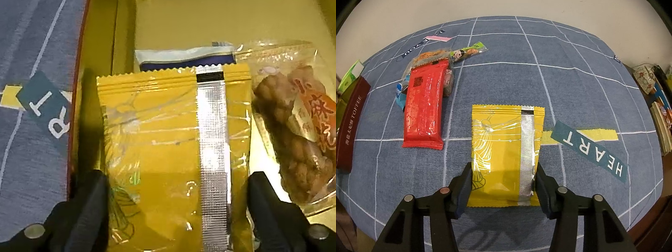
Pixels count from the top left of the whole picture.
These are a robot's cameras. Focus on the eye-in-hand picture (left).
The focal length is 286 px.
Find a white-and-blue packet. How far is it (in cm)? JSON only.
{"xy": [186, 57], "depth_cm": 16.1}
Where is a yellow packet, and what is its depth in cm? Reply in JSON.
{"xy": [172, 149], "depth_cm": 11.9}
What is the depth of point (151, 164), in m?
0.117
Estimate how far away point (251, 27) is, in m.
0.182
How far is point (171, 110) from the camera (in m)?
0.128
